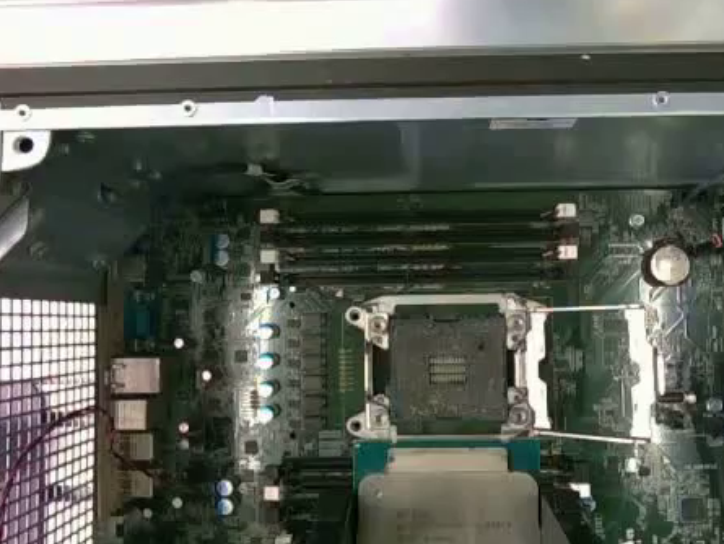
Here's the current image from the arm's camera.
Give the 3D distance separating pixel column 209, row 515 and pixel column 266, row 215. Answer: 0.154 metres
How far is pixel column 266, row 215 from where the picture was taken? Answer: 0.322 metres
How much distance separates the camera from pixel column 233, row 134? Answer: 0.248 metres
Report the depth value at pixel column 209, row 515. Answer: 0.332 metres
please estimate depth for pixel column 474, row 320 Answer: 0.324 metres
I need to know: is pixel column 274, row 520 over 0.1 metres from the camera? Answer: yes
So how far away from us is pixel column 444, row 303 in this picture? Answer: 0.327 metres
